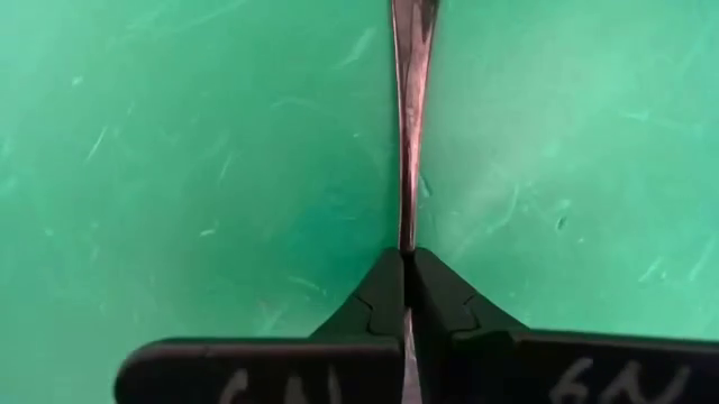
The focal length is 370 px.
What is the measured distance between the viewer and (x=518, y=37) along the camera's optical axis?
0.09m

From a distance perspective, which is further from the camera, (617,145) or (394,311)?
(617,145)

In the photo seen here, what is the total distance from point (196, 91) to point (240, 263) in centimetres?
4.4

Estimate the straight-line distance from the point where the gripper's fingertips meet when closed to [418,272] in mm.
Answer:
23

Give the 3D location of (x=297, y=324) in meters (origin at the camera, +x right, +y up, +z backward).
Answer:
(-0.018, -0.032, -0.098)

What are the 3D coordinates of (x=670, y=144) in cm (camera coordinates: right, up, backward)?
(8.2, 1.6, -9.6)

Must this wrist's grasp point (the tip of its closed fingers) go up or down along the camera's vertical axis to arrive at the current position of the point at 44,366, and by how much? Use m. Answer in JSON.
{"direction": "down", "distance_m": 0.024}

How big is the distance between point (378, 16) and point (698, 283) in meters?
0.12

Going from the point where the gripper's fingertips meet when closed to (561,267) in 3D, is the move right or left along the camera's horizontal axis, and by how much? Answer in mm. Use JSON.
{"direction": "right", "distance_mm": 44}

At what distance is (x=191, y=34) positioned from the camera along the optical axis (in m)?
0.09

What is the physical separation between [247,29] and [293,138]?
0.090 ft

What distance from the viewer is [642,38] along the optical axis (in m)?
0.09

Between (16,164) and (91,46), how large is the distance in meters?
0.03

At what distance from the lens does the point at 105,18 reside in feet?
0.28

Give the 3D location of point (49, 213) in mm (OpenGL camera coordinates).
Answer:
(-78, -2, -89)

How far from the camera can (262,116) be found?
0.292ft

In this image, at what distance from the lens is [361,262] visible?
0.10 m

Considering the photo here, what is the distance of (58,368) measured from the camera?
96 millimetres

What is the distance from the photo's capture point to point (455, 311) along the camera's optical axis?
68 mm

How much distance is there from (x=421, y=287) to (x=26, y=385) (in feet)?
0.35

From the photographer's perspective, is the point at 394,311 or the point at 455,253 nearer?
the point at 394,311

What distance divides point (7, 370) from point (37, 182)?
0.05m

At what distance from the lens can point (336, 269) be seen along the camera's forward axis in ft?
0.32

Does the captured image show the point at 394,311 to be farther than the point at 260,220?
No

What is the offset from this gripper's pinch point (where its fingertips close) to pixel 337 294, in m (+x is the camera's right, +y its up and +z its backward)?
(-0.017, -0.006, 0.012)
